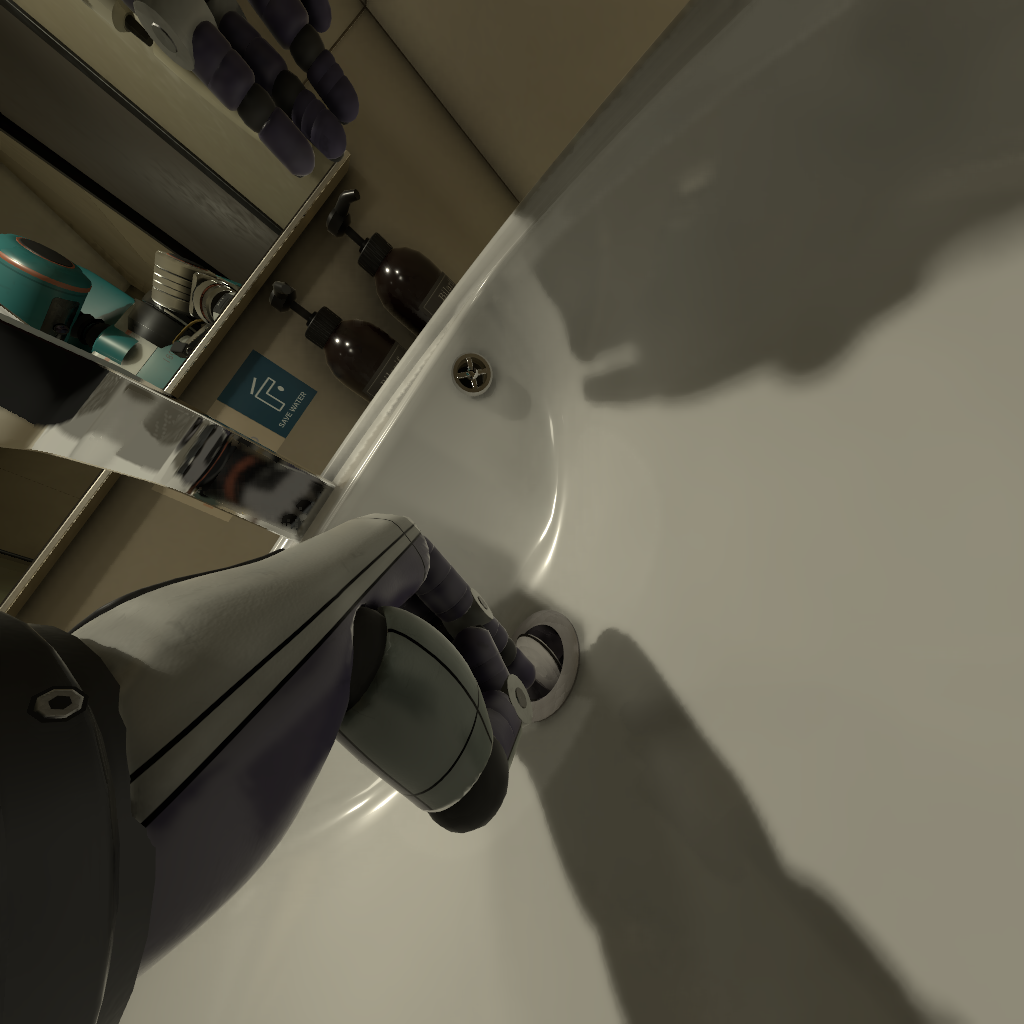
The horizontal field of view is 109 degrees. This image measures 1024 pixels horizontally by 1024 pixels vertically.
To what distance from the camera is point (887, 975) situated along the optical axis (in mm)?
75

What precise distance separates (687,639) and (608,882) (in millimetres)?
90

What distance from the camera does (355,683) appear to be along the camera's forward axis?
71 mm

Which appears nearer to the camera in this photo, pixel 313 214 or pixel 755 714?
pixel 755 714

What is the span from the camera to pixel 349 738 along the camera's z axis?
7.3 cm

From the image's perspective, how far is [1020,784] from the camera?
0.235 ft

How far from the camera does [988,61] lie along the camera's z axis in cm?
7.8

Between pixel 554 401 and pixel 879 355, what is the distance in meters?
0.162

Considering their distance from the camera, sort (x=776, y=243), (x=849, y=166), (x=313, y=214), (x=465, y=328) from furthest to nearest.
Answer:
1. (x=313, y=214)
2. (x=465, y=328)
3. (x=776, y=243)
4. (x=849, y=166)

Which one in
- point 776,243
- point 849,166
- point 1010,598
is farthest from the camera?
point 776,243

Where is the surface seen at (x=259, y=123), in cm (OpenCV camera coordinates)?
(-9.5, -14.6, 13.6)

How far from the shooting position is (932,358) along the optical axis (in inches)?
3.89

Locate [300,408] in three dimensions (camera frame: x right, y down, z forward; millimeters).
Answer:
(-208, -102, 356)

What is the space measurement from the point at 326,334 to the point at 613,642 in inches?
13.18

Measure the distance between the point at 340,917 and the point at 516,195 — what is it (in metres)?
0.632

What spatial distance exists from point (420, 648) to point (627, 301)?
0.197 m

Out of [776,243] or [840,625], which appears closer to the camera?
[840,625]

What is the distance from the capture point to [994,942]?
2.64 inches

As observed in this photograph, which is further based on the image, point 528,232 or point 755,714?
point 528,232

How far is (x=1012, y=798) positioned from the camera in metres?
0.072

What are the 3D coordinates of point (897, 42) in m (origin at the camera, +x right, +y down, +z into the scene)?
(0.093, -0.114, 0.087)

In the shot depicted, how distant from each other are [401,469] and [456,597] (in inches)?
4.68

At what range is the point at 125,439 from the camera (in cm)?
18.5
